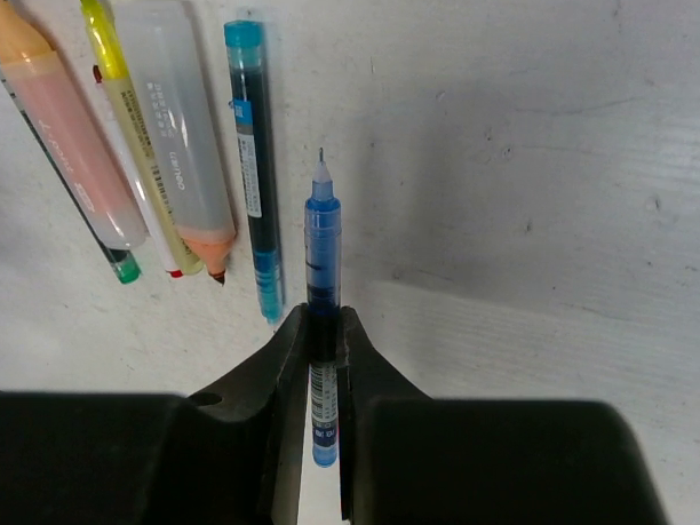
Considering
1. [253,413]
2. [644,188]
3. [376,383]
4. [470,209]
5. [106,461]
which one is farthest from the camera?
[470,209]

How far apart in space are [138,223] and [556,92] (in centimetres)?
16.4

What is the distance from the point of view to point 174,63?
5.09 inches

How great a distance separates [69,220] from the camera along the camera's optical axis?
0.728 ft

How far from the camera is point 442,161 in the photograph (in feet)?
0.415

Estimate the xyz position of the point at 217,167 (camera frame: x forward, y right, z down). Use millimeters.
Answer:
(154, -46, -33)

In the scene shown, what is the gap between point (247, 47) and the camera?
0.400 ft

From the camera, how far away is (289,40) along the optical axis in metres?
0.123

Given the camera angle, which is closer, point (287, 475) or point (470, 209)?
point (287, 475)

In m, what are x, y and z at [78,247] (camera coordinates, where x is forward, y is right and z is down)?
(0.234, -0.144, -0.008)

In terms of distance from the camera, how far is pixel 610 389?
0.149 meters

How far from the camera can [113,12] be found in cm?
13.9

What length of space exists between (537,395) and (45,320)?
1.050 ft

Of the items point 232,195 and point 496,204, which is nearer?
point 496,204

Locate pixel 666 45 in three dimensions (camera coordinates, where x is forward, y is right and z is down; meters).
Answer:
(0.093, 0.065, -0.045)

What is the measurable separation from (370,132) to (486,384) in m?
0.105

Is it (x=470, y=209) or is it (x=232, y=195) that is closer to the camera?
(x=470, y=209)

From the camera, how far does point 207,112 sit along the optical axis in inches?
5.63

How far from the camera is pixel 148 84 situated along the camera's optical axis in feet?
0.440

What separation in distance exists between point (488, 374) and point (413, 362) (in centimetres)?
2.9

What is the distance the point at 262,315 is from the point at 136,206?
71 mm

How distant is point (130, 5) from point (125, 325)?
19.1cm

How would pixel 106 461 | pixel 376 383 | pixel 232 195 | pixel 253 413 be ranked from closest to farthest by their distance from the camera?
pixel 106 461
pixel 253 413
pixel 376 383
pixel 232 195
